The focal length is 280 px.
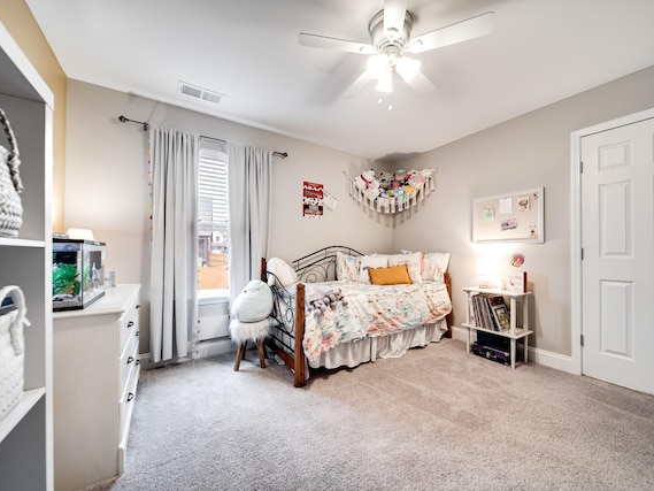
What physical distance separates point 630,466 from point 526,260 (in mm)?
1760

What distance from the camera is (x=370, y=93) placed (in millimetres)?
2485

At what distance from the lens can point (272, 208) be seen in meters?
3.31

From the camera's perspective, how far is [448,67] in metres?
2.08

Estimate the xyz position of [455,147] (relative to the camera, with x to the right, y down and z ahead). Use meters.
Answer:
(1.65, -1.25, 3.44)

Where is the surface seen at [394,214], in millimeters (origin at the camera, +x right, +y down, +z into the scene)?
(1096, -493, 4352)

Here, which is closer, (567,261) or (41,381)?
(41,381)

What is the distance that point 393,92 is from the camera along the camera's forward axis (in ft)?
8.03

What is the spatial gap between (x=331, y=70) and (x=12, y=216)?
211 centimetres

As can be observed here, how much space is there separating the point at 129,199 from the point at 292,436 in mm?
2398

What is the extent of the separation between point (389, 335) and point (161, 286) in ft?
7.27

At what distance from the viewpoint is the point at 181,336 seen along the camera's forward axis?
8.79ft

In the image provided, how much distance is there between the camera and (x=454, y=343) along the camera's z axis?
3.21 meters

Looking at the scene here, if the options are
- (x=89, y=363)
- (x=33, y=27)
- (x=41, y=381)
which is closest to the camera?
(x=41, y=381)

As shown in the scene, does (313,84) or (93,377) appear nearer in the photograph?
(93,377)

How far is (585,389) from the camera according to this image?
2.09 meters

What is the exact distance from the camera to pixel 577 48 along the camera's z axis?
72.1 inches

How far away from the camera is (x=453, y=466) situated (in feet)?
4.57

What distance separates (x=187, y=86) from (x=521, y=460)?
11.6ft

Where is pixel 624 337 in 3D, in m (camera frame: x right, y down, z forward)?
(2.43, 0.75, 2.12)

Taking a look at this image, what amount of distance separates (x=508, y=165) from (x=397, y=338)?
2.21 meters

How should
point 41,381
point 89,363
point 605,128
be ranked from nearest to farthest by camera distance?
point 41,381 < point 89,363 < point 605,128
